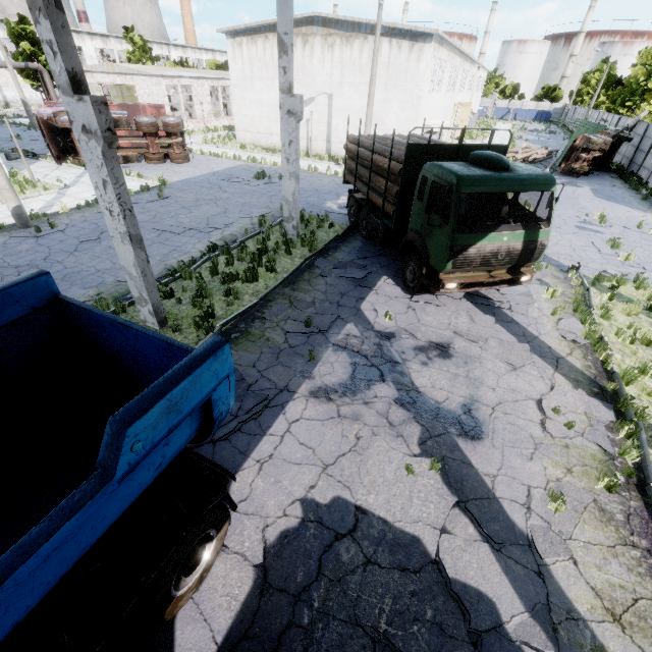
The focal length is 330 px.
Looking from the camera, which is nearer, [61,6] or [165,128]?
[61,6]

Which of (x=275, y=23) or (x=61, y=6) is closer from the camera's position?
(x=61, y=6)

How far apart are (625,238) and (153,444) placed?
67.4 feet

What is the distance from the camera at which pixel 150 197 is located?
1692 centimetres

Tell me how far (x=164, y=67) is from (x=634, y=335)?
48709mm

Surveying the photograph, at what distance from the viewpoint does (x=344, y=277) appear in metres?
11.0

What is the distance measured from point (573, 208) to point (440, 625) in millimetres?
22465

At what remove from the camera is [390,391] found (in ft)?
22.9

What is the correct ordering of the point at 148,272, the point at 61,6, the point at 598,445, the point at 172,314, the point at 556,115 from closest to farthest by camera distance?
the point at 61,6 < the point at 598,445 < the point at 148,272 < the point at 172,314 < the point at 556,115

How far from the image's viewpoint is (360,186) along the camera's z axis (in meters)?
12.6

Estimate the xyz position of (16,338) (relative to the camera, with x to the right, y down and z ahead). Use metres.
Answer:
(-3.59, 0.15, 3.78)

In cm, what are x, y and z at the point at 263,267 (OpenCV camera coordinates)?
(-217, -203, 1130)

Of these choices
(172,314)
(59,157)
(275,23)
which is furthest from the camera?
(275,23)

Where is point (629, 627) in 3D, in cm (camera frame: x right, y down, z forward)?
(377, 374, 405)

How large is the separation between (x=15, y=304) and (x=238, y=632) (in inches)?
181

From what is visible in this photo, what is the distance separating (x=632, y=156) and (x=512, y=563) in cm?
3888

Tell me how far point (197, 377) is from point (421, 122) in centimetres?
2804

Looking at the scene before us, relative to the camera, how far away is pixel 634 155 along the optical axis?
93.1ft

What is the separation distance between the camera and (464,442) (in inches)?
239

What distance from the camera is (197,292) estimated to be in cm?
902

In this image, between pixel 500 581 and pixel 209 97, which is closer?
pixel 500 581

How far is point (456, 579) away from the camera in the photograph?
4301mm

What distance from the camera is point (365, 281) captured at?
35.2ft
